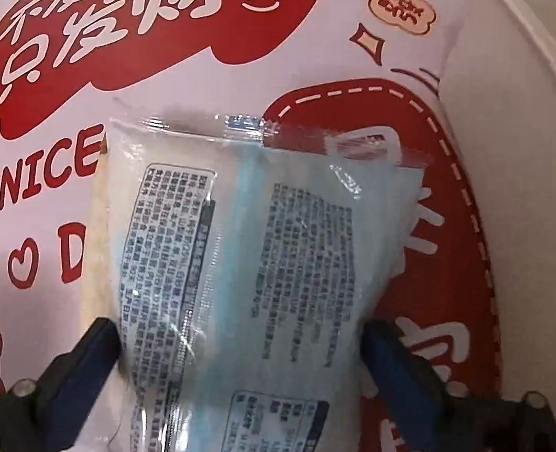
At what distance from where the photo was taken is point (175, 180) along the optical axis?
10.2 centimetres

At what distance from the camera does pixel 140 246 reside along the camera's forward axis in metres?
0.095

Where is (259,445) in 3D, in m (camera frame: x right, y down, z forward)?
(-0.004, 0.064, 0.078)

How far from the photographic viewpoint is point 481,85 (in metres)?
0.100

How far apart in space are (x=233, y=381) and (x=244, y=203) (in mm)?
54

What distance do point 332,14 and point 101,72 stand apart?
0.152 m

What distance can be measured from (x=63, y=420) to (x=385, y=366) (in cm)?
8.9

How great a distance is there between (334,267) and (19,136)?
0.219m

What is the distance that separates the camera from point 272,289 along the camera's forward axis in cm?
9.2

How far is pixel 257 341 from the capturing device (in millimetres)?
87

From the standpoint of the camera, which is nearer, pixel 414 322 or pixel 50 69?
pixel 414 322

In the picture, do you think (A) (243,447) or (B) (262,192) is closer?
(A) (243,447)

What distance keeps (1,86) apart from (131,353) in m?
0.267

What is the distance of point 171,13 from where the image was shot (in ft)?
0.577

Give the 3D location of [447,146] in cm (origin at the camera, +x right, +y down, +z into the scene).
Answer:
(8.7, -4.0, 14.3)

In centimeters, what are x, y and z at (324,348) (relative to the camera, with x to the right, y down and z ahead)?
(1.4, 3.5, 8.8)

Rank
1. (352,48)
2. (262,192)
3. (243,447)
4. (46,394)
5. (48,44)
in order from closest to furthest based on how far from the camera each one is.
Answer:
1. (46,394)
2. (243,447)
3. (262,192)
4. (352,48)
5. (48,44)

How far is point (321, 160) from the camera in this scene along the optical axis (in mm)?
111

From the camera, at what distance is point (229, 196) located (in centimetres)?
10.0

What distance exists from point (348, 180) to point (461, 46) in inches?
3.24

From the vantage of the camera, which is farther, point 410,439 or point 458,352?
point 458,352

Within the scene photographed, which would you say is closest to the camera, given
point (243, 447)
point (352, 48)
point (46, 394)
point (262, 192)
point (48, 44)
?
point (46, 394)

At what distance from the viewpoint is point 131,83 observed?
0.163 meters
